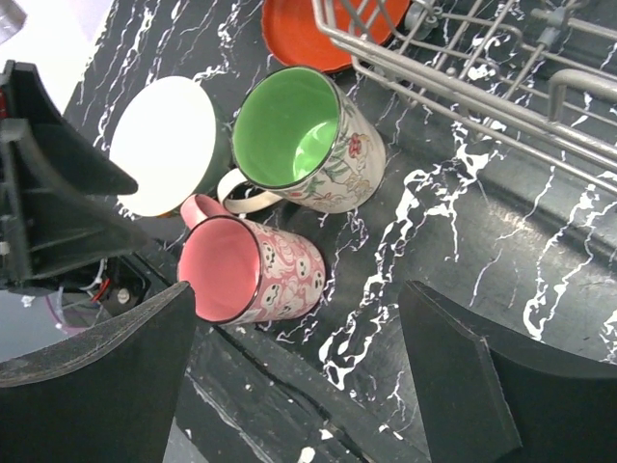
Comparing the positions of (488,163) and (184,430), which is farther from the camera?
(184,430)

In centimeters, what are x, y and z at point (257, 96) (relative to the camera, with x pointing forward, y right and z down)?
(35.3, -4.3, -11.4)

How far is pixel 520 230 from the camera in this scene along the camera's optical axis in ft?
1.122

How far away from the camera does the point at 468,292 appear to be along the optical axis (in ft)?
1.160

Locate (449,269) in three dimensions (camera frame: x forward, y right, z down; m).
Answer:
(0.363, 0.122, 0.033)

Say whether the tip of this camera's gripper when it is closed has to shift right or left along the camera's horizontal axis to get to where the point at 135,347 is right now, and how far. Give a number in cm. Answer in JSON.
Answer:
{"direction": "left", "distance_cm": 3.6}

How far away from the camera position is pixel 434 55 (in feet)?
1.291

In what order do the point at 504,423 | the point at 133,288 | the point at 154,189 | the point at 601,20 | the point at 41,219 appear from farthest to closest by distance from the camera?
the point at 133,288 → the point at 154,189 → the point at 601,20 → the point at 41,219 → the point at 504,423

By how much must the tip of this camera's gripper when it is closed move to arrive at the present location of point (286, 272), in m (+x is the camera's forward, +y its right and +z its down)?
(0.191, -0.014, 0.013)

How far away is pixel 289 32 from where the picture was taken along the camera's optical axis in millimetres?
476

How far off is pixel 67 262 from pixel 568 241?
1.202 ft

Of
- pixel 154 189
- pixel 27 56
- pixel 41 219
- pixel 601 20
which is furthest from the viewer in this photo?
pixel 27 56

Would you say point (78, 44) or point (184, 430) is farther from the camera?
point (78, 44)

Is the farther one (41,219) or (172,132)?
(172,132)

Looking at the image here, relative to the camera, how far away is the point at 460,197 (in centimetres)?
36.7

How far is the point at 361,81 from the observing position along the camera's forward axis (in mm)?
428

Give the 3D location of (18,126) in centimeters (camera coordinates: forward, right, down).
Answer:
(22.6, -16.0, -5.8)

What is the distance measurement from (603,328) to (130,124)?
0.495 meters

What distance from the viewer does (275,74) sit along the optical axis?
0.342 meters

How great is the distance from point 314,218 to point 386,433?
0.212 meters

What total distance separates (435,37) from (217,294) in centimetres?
31.1

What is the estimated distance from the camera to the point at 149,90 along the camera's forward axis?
1.533 feet

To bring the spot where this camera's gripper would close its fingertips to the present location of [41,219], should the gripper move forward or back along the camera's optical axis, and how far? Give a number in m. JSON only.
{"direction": "forward", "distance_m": 0.104}

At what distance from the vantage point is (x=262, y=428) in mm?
424

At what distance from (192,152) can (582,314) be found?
1.223ft

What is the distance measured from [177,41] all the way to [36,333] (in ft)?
1.555

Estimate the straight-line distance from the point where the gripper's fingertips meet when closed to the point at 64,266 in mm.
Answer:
203
